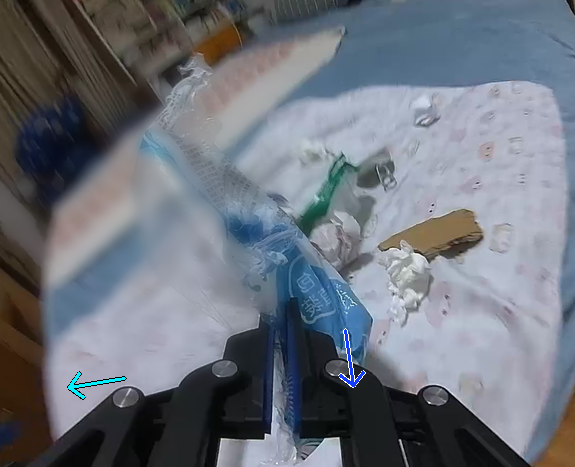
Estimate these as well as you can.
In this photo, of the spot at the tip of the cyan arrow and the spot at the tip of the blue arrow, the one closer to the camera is the spot at the tip of the blue arrow.
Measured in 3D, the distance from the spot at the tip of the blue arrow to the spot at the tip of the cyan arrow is 384 mm.
